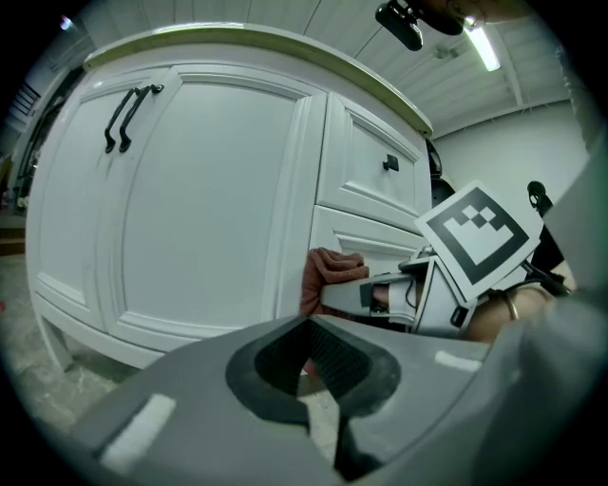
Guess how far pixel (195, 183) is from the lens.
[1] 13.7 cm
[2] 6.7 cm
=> 1
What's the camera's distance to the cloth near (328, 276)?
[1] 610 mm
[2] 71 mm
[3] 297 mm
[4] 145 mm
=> 4
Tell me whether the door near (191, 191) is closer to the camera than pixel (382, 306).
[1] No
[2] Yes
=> 1
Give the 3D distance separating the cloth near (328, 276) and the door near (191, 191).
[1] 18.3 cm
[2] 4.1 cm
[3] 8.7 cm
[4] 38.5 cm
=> 1
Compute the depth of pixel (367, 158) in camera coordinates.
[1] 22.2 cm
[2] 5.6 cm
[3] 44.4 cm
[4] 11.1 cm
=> 1
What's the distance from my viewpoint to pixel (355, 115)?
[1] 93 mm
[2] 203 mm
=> 2
